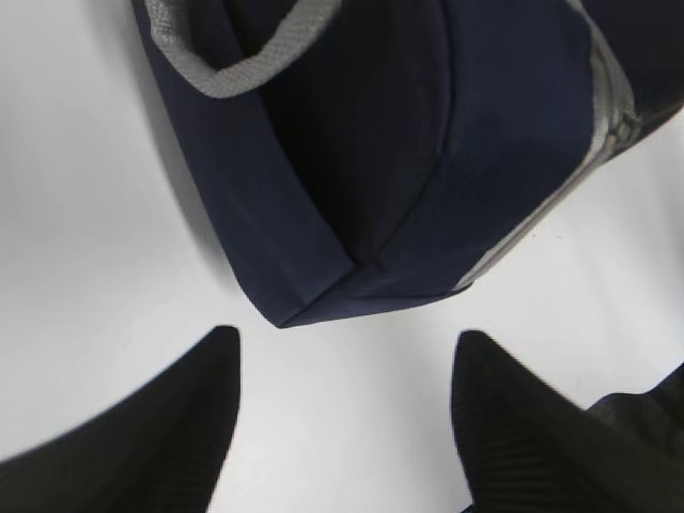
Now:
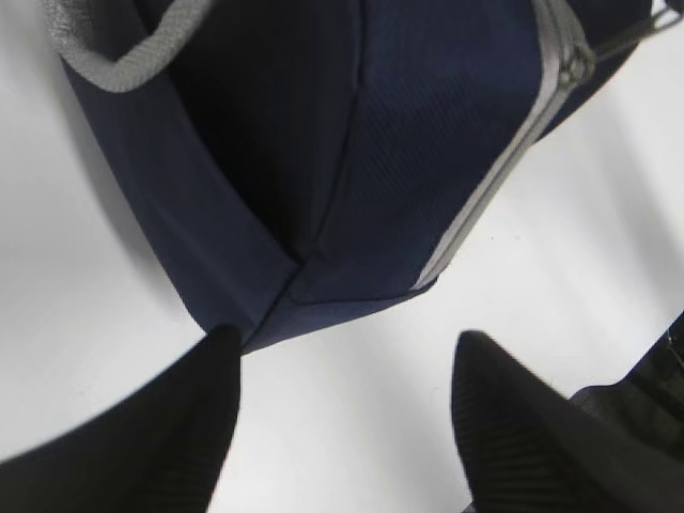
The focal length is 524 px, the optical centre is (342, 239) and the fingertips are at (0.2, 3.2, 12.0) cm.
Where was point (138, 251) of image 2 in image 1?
[202, 234]
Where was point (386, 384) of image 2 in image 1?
[414, 371]
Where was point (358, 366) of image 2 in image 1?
[390, 351]
